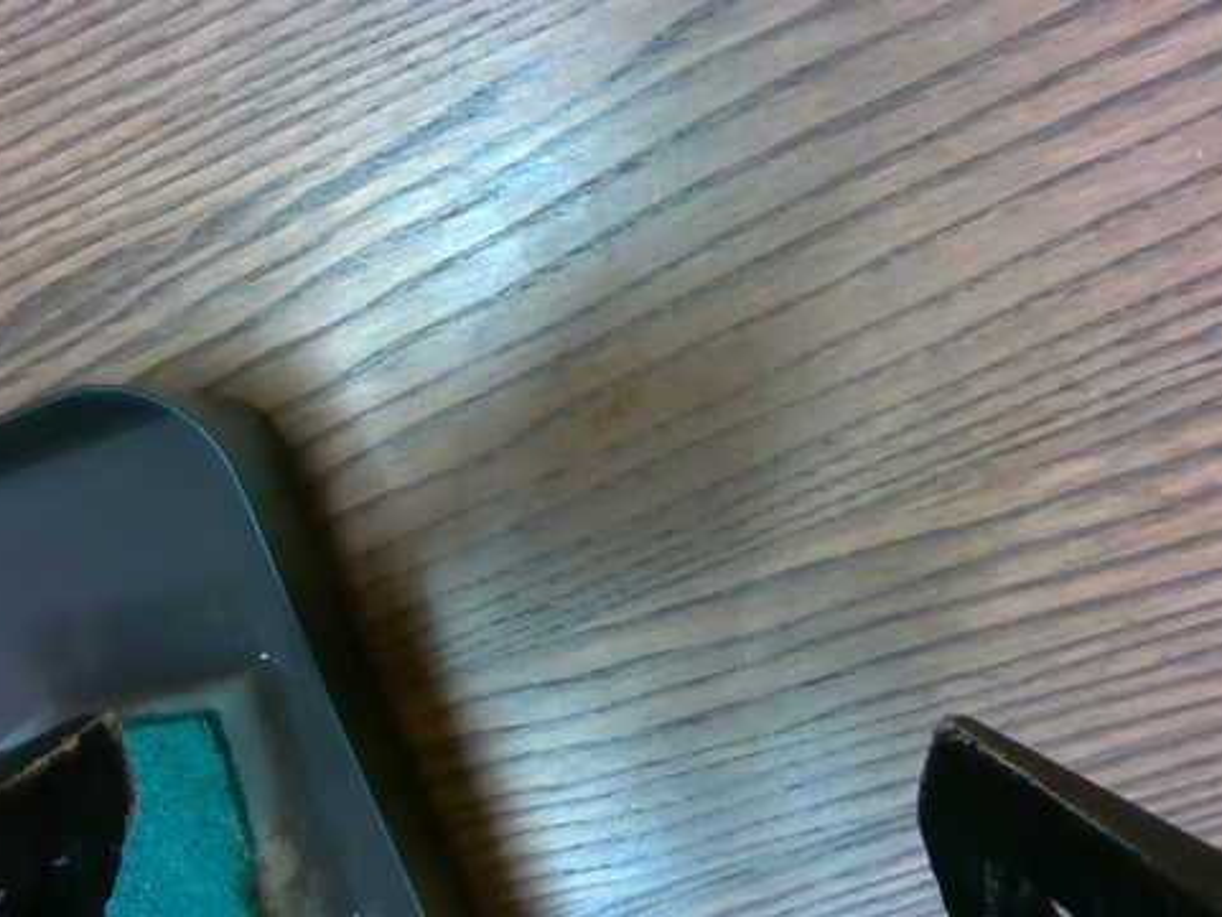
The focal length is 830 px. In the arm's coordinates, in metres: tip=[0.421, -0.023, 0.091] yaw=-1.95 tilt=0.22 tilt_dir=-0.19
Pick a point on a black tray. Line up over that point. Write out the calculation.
Black tray: at (75, 559)
Where the gripper would land: (542, 519)
Offset right in the image ~ -0.112 m
Offset up in the image ~ -0.012 m
Image right, in the arm's axes = (cos(yaw), sin(yaw)) = (cos(-1.95), sin(-1.95)) = (-0.370, -0.929)
Image up, in the arm's axes = (-sin(yaw), cos(yaw)) = (0.929, -0.370)
Move = offset right * image right + offset up * image up = -0.112 * (-0.370, -0.929) + (-0.012) * (0.929, -0.370) = (0.030, 0.108) m
New position = tip + move = (0.421, -0.023) + (0.030, 0.108) = (0.451, 0.085) m
Distance to move = sqrt(0.030**2 + 0.108**2) = 0.112 m
Lined up already (within 0.02 m)? 0.112 >= 0.02, so no
